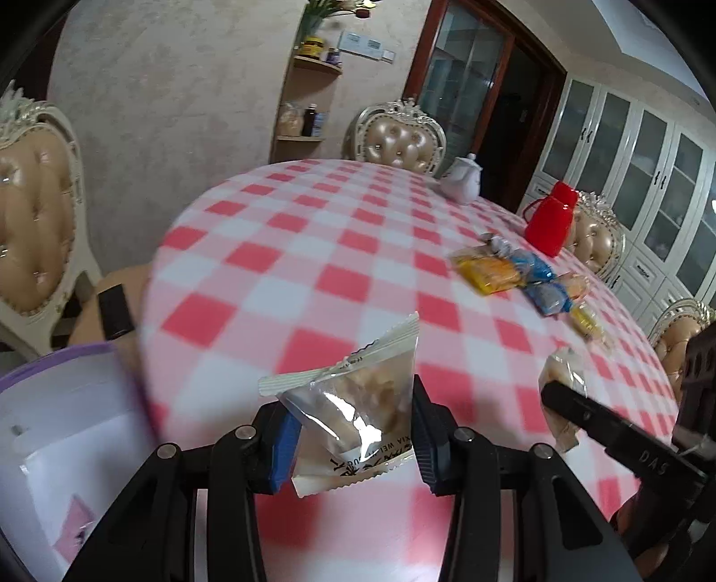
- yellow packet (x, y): x=488, y=273
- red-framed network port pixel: not visible
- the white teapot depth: 70.6 centimetres
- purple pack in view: no
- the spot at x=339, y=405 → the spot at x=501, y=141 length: 263.7 centimetres
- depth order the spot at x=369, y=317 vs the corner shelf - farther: the corner shelf
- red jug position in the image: x=551, y=219
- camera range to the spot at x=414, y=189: 73.9 centimetres
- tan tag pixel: not in this picture
